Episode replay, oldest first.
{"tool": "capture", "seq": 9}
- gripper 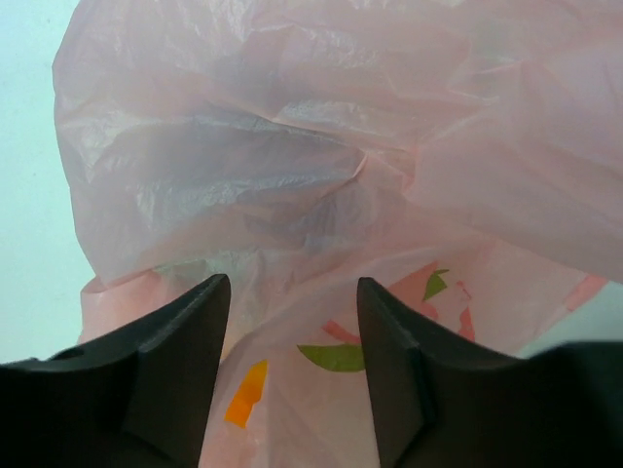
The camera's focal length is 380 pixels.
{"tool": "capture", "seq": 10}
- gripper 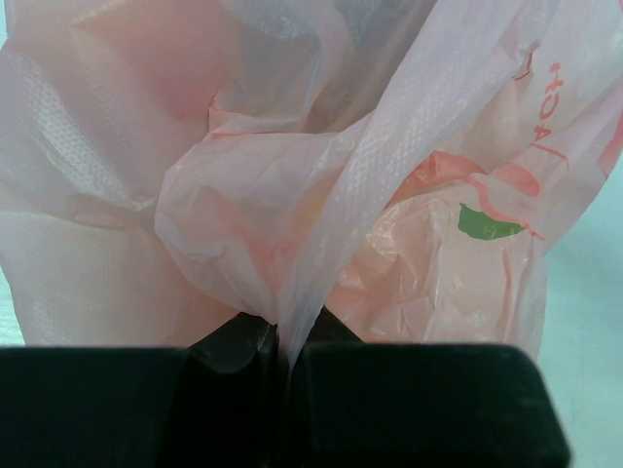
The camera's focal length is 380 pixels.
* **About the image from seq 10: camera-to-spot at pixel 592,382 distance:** 317 mm.
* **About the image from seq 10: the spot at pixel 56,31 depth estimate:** 168 mm.
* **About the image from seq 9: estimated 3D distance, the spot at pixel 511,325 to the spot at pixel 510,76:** 147 mm.
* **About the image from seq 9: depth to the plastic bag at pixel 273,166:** 234 mm.
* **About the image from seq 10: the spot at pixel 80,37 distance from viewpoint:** 174 mm.
